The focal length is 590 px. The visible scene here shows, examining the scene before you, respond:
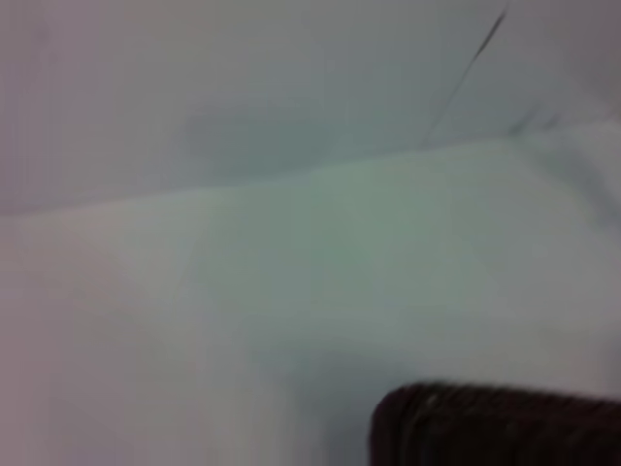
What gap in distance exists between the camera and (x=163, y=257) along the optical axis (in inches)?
15.23

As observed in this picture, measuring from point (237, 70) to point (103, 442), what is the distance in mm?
224

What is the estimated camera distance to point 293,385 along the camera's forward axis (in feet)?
1.164

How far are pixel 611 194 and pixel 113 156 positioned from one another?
514mm

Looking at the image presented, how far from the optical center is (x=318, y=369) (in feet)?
1.209

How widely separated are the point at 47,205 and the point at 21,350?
106mm

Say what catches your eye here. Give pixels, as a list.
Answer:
- basket (495, 427)

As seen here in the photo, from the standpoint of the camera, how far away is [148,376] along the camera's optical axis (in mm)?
330

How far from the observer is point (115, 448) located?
0.982 ft

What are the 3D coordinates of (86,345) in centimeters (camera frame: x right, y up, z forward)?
(-12.0, -6.1, 33.0)

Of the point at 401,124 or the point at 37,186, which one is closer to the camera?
the point at 37,186

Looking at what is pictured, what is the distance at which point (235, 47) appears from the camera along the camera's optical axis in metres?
0.350

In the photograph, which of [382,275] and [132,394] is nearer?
[132,394]

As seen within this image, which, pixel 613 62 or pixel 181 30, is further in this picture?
pixel 613 62

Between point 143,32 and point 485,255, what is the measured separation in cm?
32.3

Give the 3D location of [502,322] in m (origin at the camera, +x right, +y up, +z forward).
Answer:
(0.149, -0.066, 0.449)

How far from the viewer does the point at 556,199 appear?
590 mm

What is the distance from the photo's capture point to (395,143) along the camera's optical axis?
53.9cm
